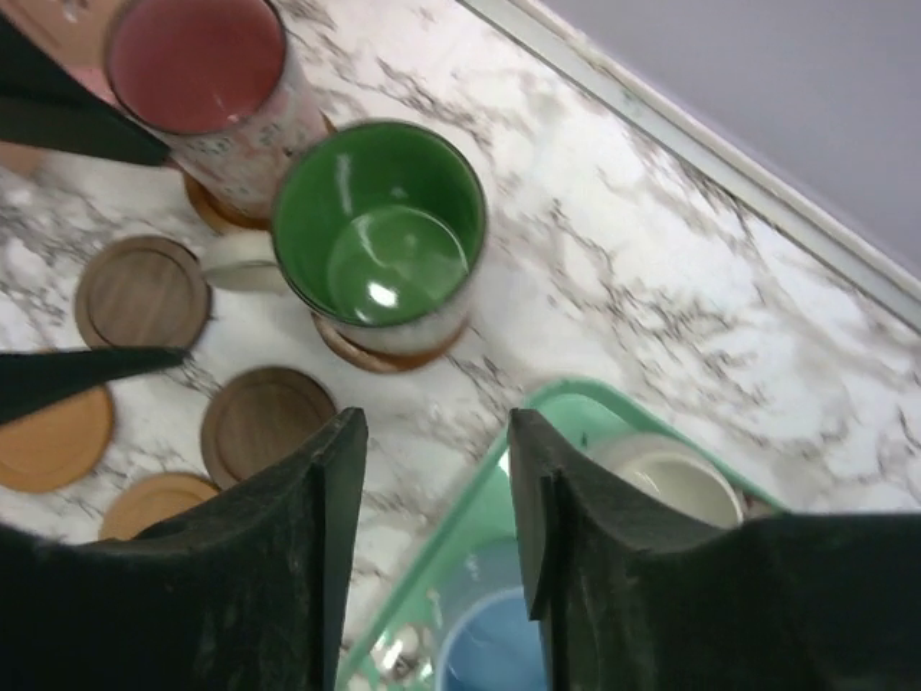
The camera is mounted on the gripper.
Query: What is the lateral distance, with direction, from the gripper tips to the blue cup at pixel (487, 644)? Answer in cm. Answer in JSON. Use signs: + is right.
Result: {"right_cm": 2.1}
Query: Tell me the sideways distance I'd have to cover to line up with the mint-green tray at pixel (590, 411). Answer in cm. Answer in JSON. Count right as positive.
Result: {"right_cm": 9.2}
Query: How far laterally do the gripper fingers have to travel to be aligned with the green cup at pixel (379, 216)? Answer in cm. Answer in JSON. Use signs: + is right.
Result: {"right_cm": -4.4}
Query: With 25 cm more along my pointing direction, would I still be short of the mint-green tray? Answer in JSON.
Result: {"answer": false}
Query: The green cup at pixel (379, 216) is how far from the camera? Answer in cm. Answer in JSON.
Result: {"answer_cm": 36.3}
